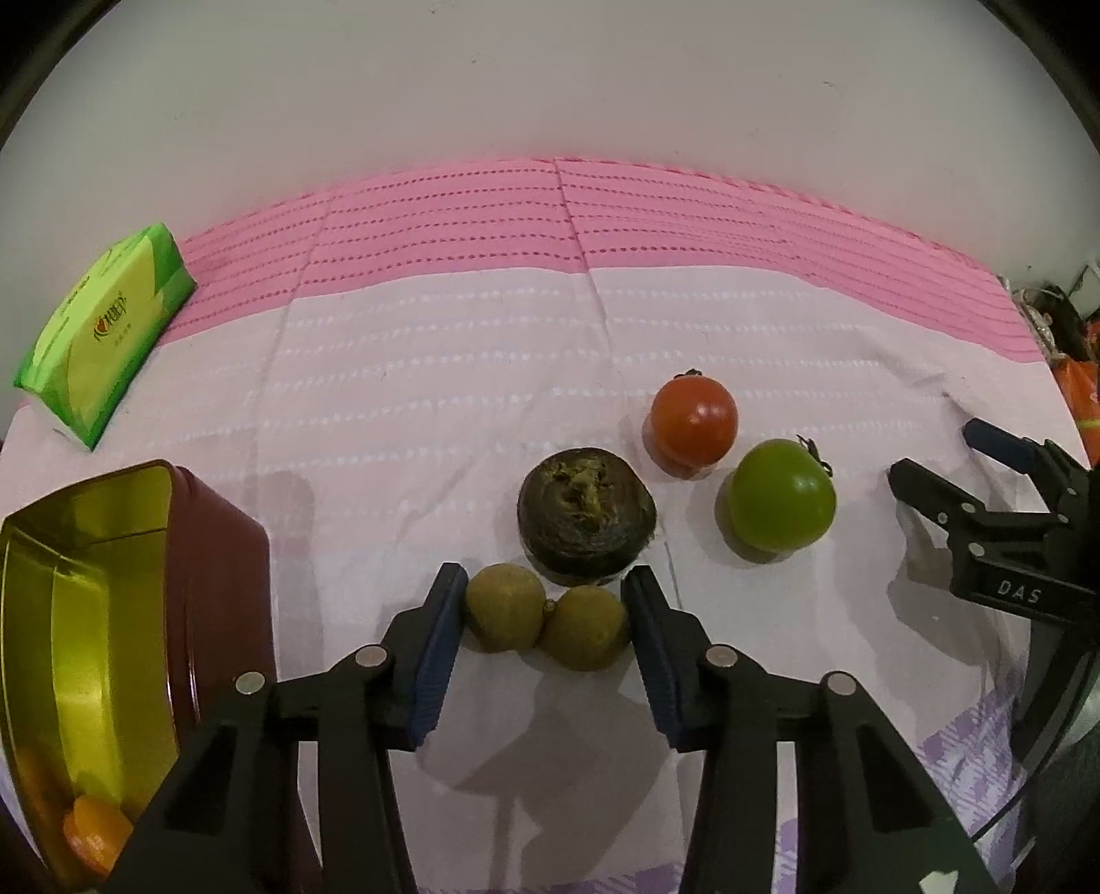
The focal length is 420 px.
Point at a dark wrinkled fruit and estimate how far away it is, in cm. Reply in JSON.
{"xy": [586, 510], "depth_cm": 11.3}
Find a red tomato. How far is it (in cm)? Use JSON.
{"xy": [693, 414], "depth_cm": 13.1}
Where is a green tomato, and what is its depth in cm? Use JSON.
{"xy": [781, 498], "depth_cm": 11.6}
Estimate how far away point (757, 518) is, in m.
0.12
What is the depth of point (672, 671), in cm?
7.3
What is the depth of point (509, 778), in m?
0.10
